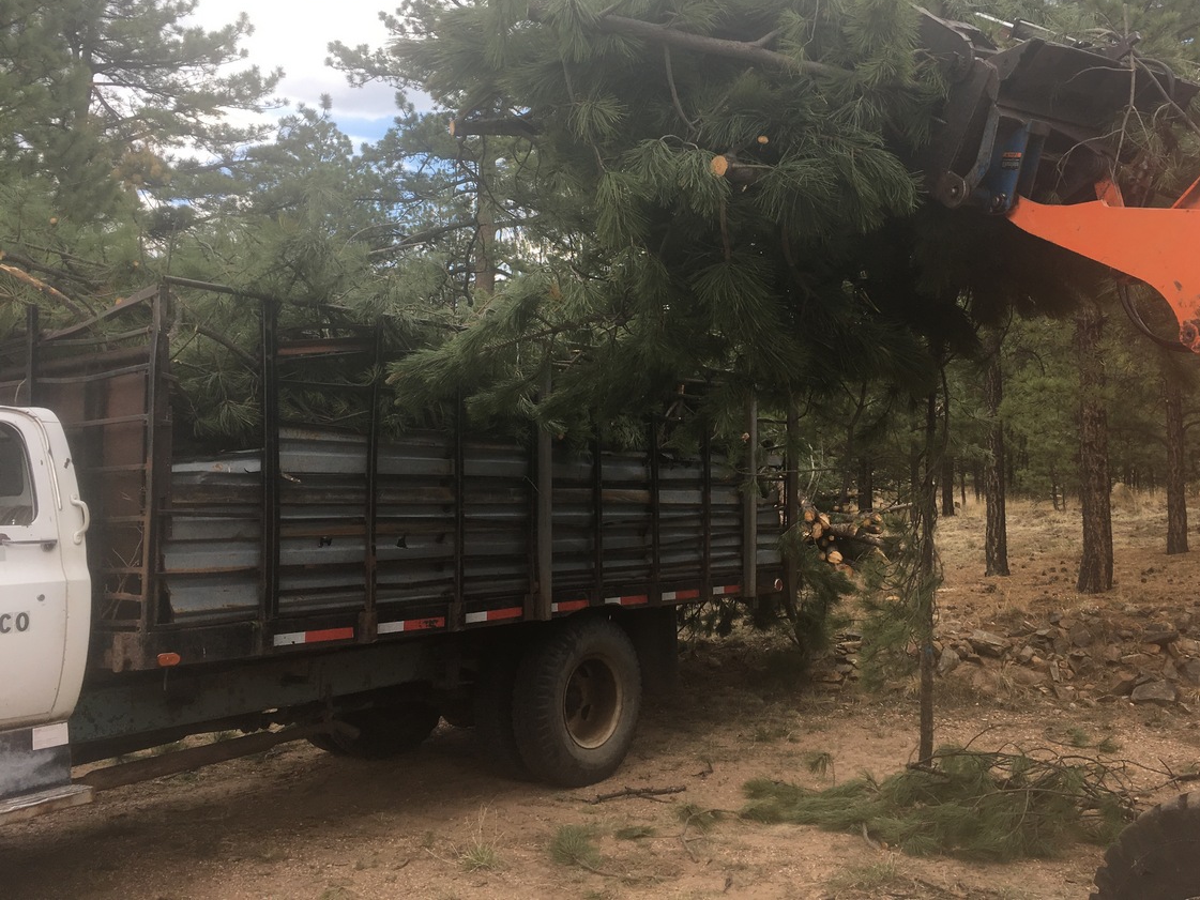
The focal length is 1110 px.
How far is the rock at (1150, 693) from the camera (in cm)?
858.6
